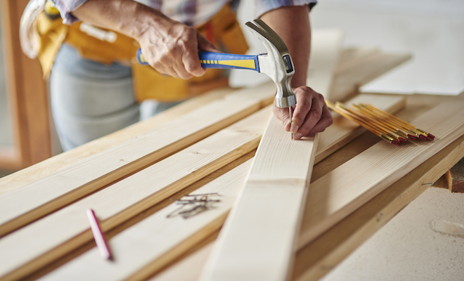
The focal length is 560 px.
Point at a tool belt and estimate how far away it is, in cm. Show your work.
Position in the image: (129, 47)
Opposite edges: (40, 45), (242, 53)
Apparent size = sqrt((242 - 40)^2 + (53 - 45)^2) = 202 px
Real size ≈ 51.6 cm
Distance from the camera = focal length * real size / apparent size = 560 * 51.6 / 202 = 143.0 cm
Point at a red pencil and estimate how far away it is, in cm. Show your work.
Position in the image: (98, 235)
Opposite edges: (88, 208), (107, 258)
Apparent size = sqrt((107 - 88)^2 + (258 - 208)^2) = 53 px
Real size ≈ 7.7 cm
Distance from the camera = focal length * real size / apparent size = 560 * 7.7 / 53 = 81.4 cm
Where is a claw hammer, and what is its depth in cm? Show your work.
Position in the image: (258, 62)
Opposite edges: (138, 50), (293, 72)
Apparent size = sqrt((293 - 138)^2 + (72 - 50)^2) = 157 px
Real size ≈ 27.5 cm
Distance from the camera = focal length * real size / apparent size = 560 * 27.5 / 157 = 98.1 cm
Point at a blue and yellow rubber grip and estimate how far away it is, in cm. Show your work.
Position in the image: (218, 60)
Opposite edges: (137, 57), (258, 62)
Apparent size = sqrt((258 - 137)^2 + (62 - 57)^2) = 121 px
Real size ≈ 22.8 cm
Distance from the camera = focal length * real size / apparent size = 560 * 22.8 / 121 = 105.5 cm
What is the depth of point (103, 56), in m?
1.365
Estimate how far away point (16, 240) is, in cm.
82.1
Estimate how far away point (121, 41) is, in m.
1.352
